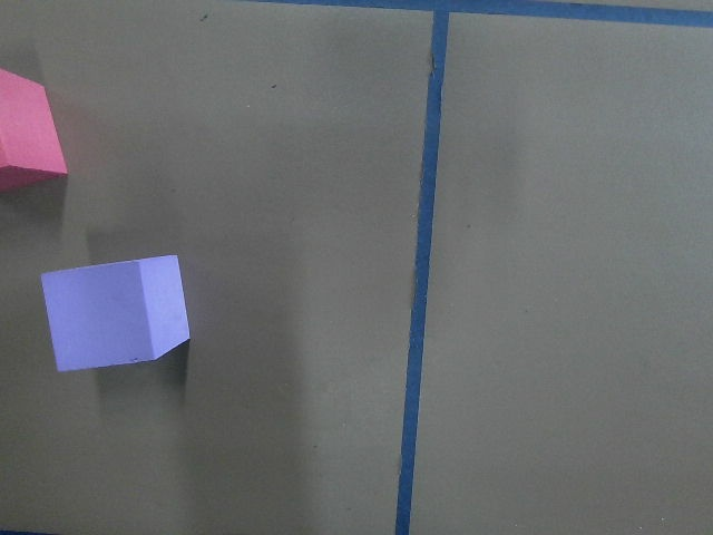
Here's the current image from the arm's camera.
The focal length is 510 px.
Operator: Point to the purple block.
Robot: column 110, row 312
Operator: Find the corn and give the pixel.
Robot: Not found.
